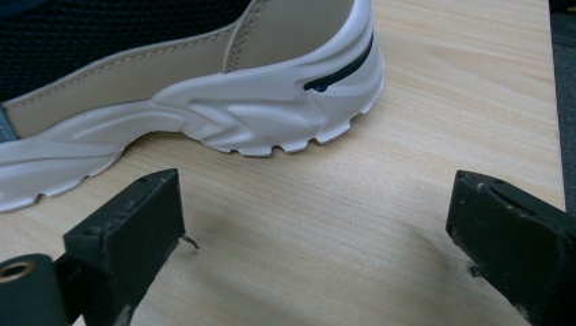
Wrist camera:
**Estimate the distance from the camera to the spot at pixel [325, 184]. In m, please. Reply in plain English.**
Close to 0.116 m.

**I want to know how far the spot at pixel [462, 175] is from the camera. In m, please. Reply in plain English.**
Roughly 0.079 m from the viewpoint.

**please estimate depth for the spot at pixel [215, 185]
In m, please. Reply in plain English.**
Depth: 0.115 m.

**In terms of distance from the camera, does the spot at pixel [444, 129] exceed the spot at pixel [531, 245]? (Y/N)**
Y

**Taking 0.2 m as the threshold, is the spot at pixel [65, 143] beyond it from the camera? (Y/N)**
N

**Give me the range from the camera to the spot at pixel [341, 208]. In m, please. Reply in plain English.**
Estimated at 0.111 m.

